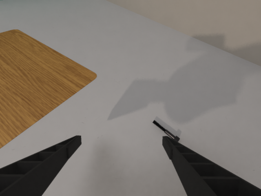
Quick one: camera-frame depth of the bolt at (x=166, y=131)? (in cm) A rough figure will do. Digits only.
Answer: 16
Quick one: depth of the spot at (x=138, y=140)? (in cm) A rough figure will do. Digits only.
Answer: 16
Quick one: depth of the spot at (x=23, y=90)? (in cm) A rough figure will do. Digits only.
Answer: 20
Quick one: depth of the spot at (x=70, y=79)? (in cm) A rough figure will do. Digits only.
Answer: 23
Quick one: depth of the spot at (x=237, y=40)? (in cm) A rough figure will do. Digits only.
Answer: 31
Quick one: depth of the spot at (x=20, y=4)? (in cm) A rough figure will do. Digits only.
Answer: 49
